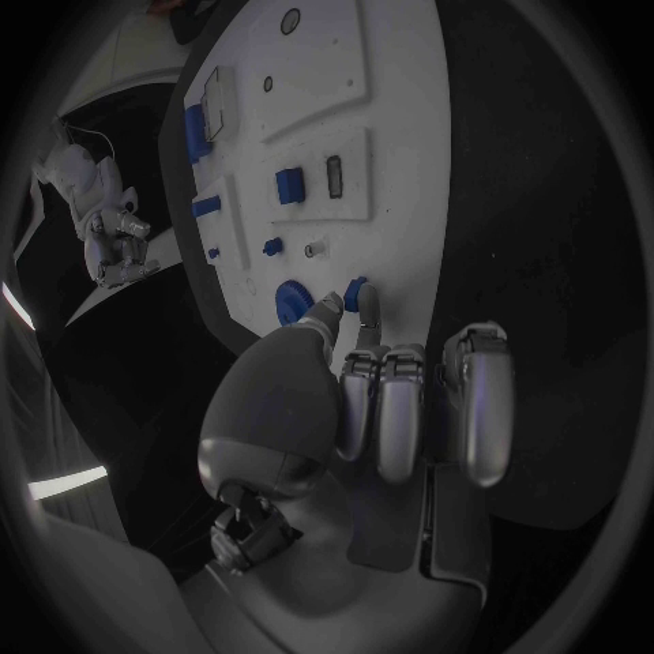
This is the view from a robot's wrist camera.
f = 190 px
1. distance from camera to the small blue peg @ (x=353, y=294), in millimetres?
Roughly 136 mm.
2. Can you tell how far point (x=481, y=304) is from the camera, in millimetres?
Point (x=481, y=304) sits about 104 mm away.
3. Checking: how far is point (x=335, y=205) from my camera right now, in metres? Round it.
Estimated at 0.13 m.
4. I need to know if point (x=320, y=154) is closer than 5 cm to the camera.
no
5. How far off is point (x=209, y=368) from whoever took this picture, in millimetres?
1436 mm from the camera.
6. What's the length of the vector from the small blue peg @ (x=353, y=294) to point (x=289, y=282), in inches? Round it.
approx 4 in
